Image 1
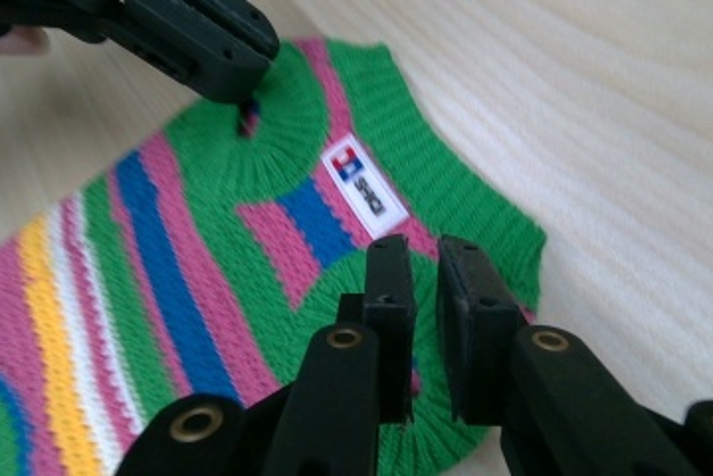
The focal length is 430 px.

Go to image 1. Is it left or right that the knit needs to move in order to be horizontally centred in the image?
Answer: right
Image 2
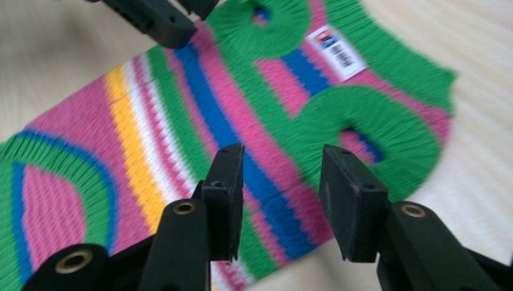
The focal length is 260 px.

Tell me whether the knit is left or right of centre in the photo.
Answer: left
